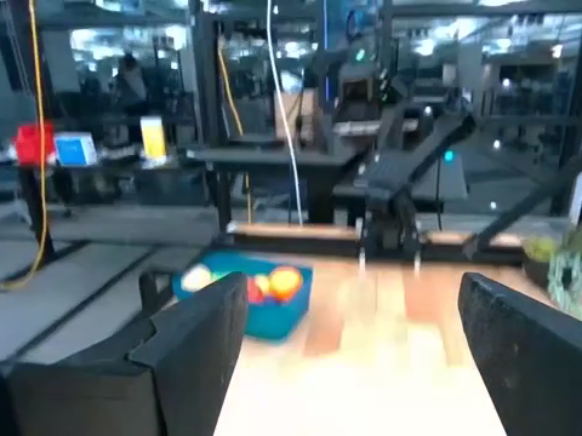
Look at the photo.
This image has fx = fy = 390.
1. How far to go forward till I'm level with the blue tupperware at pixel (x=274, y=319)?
approx. 35.3 centimetres
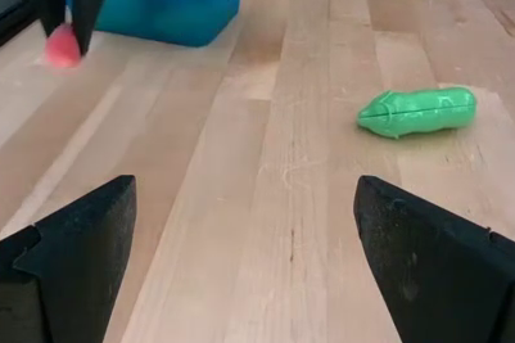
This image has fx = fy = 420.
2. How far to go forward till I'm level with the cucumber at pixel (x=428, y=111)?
approx. 18.2 centimetres
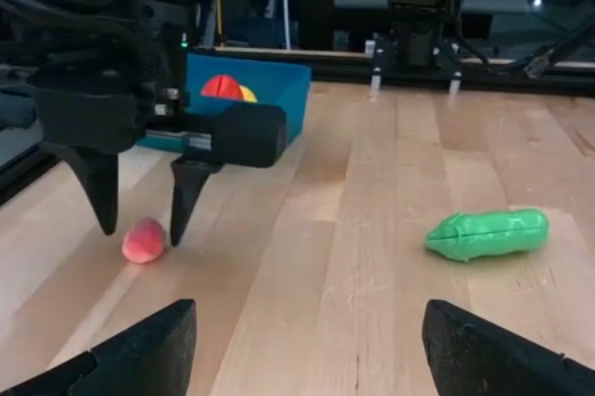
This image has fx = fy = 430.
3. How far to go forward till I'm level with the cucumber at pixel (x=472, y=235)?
approx. 18.1 centimetres
